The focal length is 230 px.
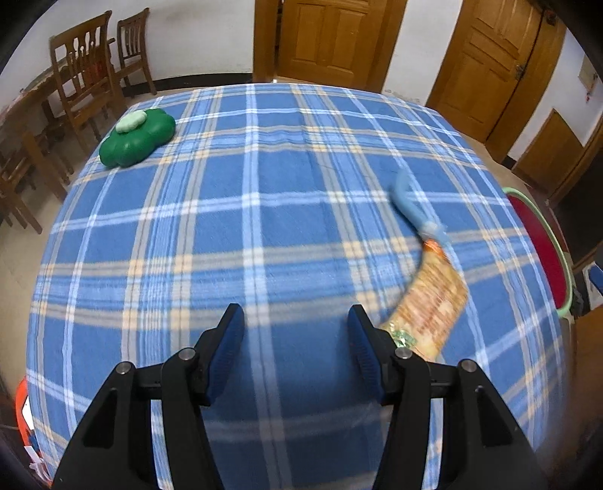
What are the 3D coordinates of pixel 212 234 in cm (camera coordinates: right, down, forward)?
(-6.0, -1.0, 15.1)

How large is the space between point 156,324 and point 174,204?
0.093 m

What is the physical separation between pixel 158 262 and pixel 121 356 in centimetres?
7.0

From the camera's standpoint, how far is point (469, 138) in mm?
1574

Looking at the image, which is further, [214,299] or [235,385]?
[214,299]

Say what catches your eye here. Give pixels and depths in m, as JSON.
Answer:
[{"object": "pale blue tube", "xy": [410, 205], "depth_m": 0.169}, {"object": "green clover-shaped plastic container", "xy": [135, 136], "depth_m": 0.171}, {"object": "orange crinkled snack wrapper", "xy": [433, 300], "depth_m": 0.118}, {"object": "blue plaid-clothed bench", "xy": [263, 226], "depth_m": 0.158}]

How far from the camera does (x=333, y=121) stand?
0.243 metres

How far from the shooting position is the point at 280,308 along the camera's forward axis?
13.1 cm

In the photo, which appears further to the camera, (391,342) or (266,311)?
(266,311)

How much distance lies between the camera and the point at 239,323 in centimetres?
11.2

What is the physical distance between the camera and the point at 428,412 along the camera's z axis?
0.047 meters

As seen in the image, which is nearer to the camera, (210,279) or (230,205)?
(210,279)

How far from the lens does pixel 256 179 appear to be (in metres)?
0.180

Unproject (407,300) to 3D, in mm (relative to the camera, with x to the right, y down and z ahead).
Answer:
(62, 30, 121)

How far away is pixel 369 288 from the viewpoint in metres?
0.142

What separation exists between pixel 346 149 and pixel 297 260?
0.441 ft

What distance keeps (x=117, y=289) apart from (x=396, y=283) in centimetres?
19.3

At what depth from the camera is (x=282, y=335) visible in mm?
123
